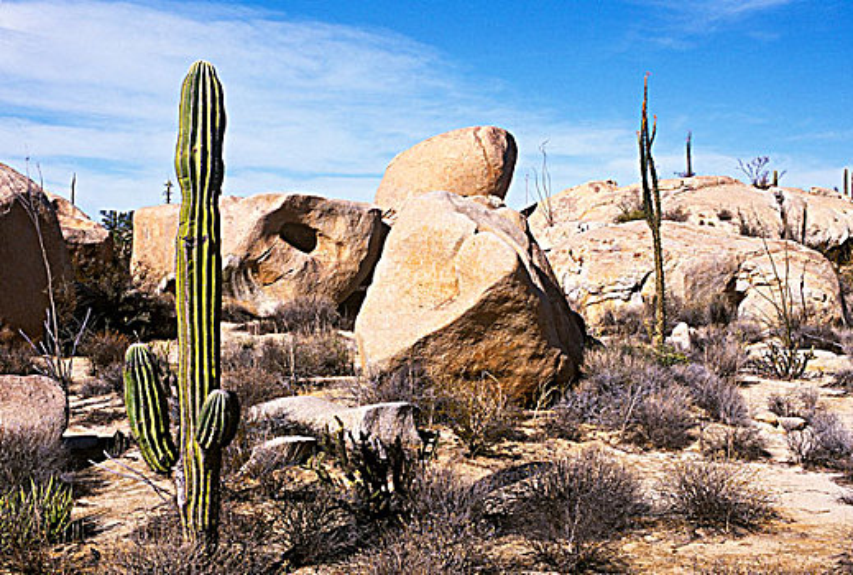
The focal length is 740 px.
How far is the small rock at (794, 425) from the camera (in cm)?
768.4
